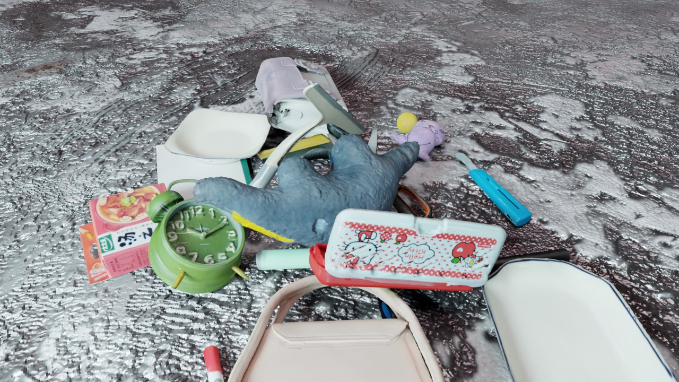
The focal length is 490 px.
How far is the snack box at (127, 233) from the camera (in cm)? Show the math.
Edge pixels: (163, 183), (91, 284)
Physical size across the line of sight ≈ 16.9 cm
Size in pixels = √((163 - 91)² + (284 - 183)²) = 124 px
Distance from the camera = focal length · physical size / size in pixels = 490 · 16.9 / 124 = 66.8 cm
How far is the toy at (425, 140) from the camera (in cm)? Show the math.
Edge pixels: (390, 134), (429, 160)
Physical size across the line of sight ≈ 8.5 cm
Size in pixels = √((429 - 390)² + (160 - 134)²) = 47 px
Distance from the camera = focal length · physical size / size in pixels = 490 · 8.5 / 47 = 88.6 cm
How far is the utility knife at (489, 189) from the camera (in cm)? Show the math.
Edge pixels: (456, 152), (526, 223)
Physical size across the line of sight ≈ 16.1 cm
Size in pixels = √((526 - 456)² + (223 - 152)²) = 100 px
Distance from the camera = focal length · physical size / size in pixels = 490 · 16.1 / 100 = 78.9 cm
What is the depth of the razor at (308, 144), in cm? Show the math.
Edge pixels: (263, 162), (343, 130)
Physical size across the line of sight ≈ 15.1 cm
Size in pixels = √((343 - 263)² + (162 - 130)²) = 86 px
Distance from the camera = focal length · physical size / size in pixels = 490 · 15.1 / 86 = 86.0 cm
